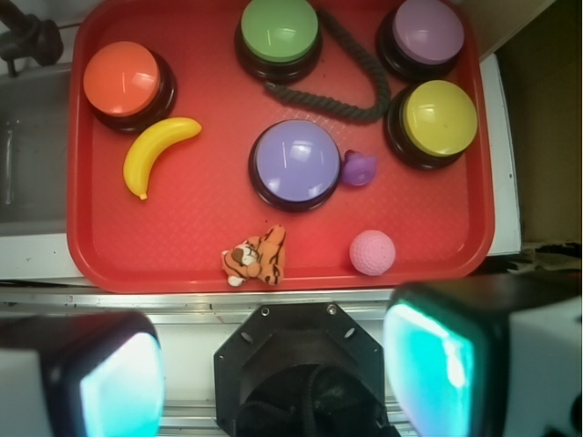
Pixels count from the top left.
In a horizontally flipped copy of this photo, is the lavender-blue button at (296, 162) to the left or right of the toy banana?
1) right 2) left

2

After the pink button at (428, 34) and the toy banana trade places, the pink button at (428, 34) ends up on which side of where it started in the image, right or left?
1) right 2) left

2

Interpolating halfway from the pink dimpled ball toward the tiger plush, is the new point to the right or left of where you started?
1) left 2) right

1

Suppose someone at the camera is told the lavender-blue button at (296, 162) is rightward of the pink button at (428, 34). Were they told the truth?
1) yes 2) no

2

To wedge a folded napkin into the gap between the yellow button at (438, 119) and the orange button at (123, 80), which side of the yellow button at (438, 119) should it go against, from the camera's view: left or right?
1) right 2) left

2

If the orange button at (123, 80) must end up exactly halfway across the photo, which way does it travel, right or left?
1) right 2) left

1

